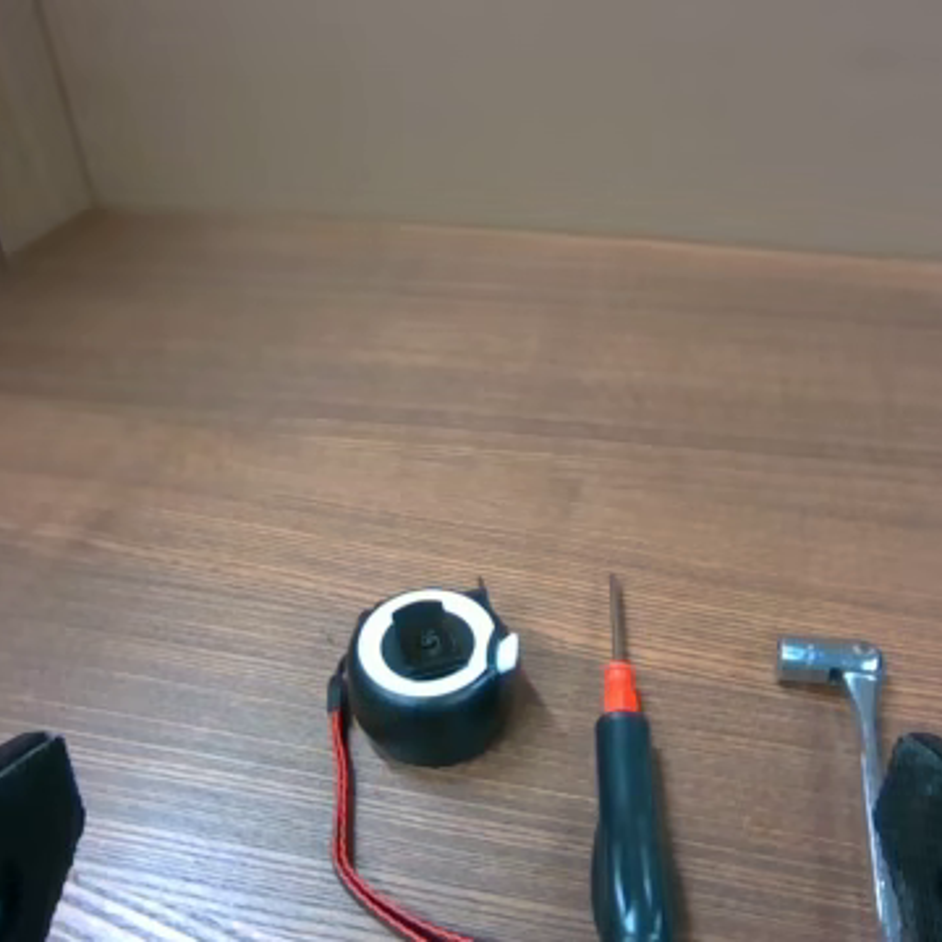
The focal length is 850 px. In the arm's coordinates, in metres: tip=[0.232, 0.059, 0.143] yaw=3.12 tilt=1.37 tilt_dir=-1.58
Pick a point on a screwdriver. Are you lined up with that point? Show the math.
Screwdriver: pixel (631, 901)
Going straight down, the gripper lands: below the picture
Gap right in the picture ≈ 0.033 m
Gap up in the picture ≈ 0.051 m
Picture right, in the arm's axes = (cos(yaw), sin(yaw)) = (cos(3.12), sin(3.12)) = (-1.000, 0.022)
Picture up, in the arm's axes = (-sin(yaw), cos(yaw)) = (-0.022, -1.000)
Move = gap right × picture right + gap up × picture up = 0.033 × (-1.000, 0.022) + 0.051 × (-0.022, -1.000) = (-0.034, -0.050) m
Target = tip + move = (0.232, 0.059) + (-0.034, -0.050) = (0.198, 0.009) m
Distance to move = √((-0.034)² + (-0.050)²) = 0.060 m
Lined up (within 0.02 m)? 0.060 ≥ 0.02, so no
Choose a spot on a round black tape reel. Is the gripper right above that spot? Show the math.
Round black tape reel: pixel (435, 650)
Going straight down, the gripper lands: below the picture
Gap right in the picture ≈ -0.022 m
Gap up in the picture ≈ 0.125 m
Picture right, in the arm's axes = (cos(yaw), sin(yaw)) = (cos(3.12), sin(3.12)) = (-1.000, 0.022)
Picture up, in the arm's axes = (-sin(yaw), cos(yaw)) = (-0.022, -1.000)
Move = gap right × picture right + gap up × picture up = -0.022 × (-1.000, 0.022) + 0.125 × (-0.022, -1.000) = (0.019, -0.125) m
Target = tip + move = (0.232, 0.059) + (0.019, -0.125) = (0.251, -0.066) m
Distance to move = √(0.019² + (-0.125)²) = 0.126 m
Lined up (within 0.02 m)? 0.126 ≥ 0.02, so no
